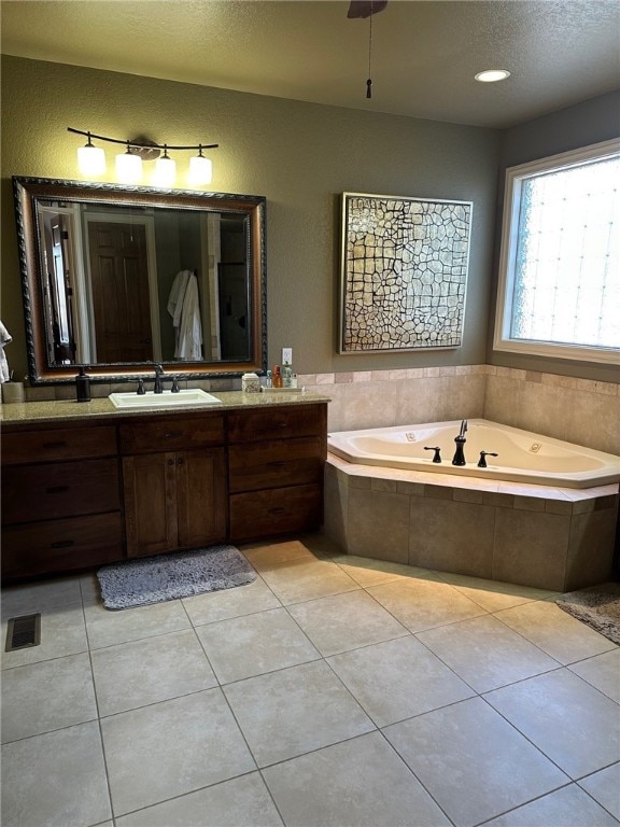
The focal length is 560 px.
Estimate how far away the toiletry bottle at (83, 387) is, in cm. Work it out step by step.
Edges: (82, 367), (83, 402)
Real size ≈ 19.0 cm
Apparent size = sqrt((83 - 82)^2 + (402 - 367)^2) = 35 px
Depth = focal length * real size / apparent size = 560 * 19.0 / 35 = 304.0 cm
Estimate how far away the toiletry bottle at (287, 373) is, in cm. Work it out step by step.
Edges: (287, 363), (287, 387)
Real size ≈ 15.5 cm
Apparent size = 387 - 363 = 24 px
Depth = focal length * real size / apparent size = 560 * 15.5 / 24 = 361.7 cm
